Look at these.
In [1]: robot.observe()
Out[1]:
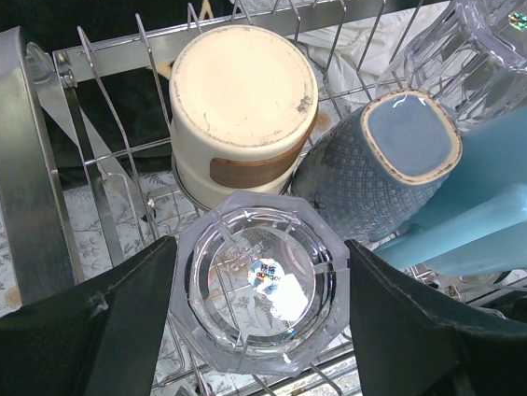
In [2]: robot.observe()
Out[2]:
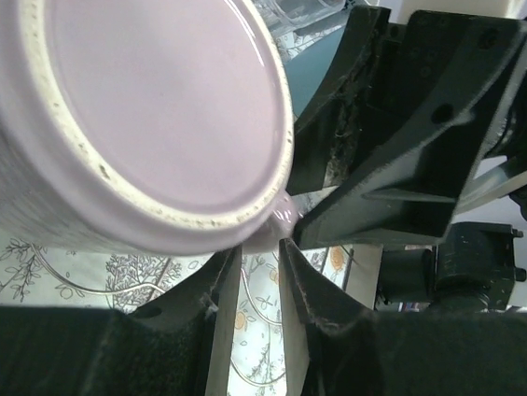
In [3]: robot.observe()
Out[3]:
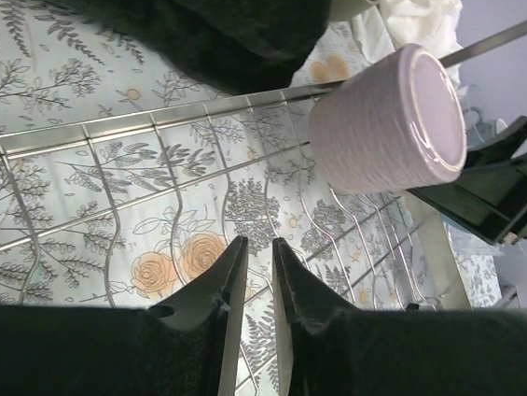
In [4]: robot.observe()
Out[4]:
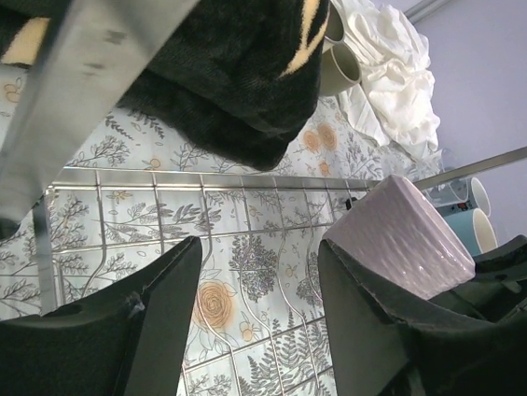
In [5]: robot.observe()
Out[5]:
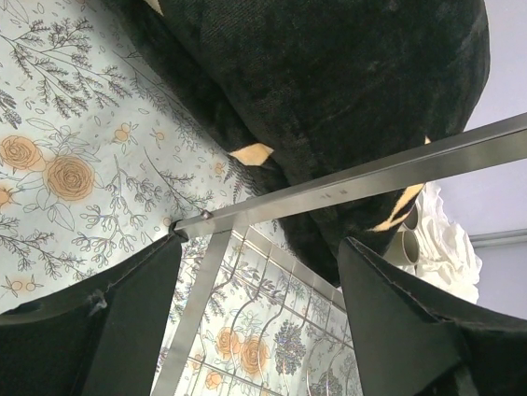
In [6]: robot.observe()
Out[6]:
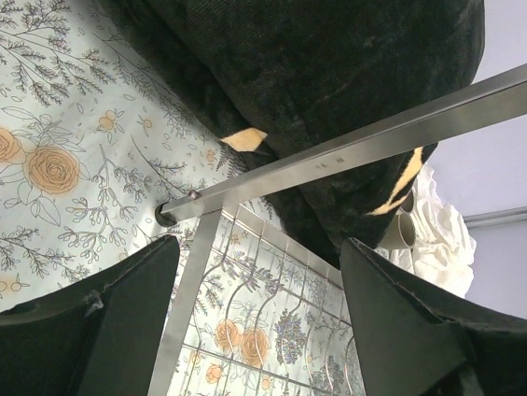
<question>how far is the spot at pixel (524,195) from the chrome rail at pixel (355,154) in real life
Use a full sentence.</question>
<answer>The distance from the chrome rail at pixel (355,154) to the spot at pixel (524,195) is 90 cm.</answer>
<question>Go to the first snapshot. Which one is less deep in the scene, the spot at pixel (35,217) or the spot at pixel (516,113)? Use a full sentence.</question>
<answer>For the spot at pixel (35,217) versus the spot at pixel (516,113), closer to the camera is the spot at pixel (35,217).</answer>
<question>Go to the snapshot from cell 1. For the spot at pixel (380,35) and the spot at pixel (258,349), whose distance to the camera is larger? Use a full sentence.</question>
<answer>Of the pair the spot at pixel (380,35) and the spot at pixel (258,349), the one farther out is the spot at pixel (380,35).</answer>
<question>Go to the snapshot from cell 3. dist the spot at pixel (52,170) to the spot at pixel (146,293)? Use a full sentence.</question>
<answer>distance from the spot at pixel (52,170) to the spot at pixel (146,293) is roughly 9 cm</answer>
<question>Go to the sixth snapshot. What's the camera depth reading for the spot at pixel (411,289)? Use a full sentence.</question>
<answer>The spot at pixel (411,289) has a depth from the camera of 9 cm.</answer>
